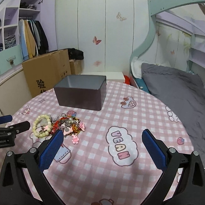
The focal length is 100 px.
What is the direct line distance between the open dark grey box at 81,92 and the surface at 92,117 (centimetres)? Around 7.0 centimetres.
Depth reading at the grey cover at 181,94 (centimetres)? Around 67.9 centimetres.
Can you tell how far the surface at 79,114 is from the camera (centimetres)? Around 25.7 centimetres.
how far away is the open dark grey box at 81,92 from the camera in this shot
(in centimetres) Around 24.2 centimetres.
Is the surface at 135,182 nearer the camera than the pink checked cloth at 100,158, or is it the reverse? The surface at 135,182.
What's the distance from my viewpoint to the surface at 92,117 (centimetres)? Around 24.9 centimetres.
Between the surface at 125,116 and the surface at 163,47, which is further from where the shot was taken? The surface at 163,47.
